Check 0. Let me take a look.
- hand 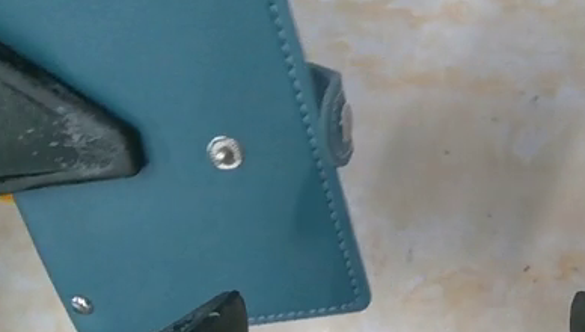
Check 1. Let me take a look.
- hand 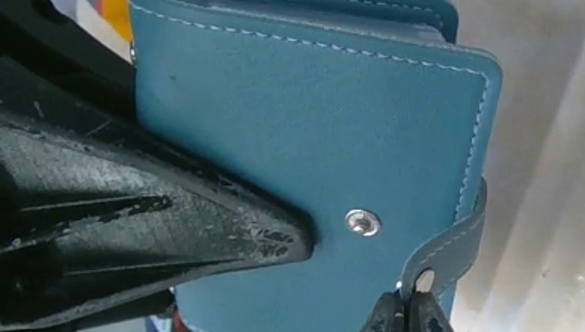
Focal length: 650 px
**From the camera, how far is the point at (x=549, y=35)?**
17.1 centimeters

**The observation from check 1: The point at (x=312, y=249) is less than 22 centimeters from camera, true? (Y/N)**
Y

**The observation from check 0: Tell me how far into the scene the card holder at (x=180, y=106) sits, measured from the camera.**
16.4 centimeters

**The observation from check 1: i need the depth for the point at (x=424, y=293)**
13.4 centimeters

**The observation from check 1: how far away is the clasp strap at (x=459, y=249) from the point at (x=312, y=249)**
3.7 centimeters

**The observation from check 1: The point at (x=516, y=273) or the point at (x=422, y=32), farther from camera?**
The point at (x=516, y=273)

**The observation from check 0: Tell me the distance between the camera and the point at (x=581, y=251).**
24.8 centimeters

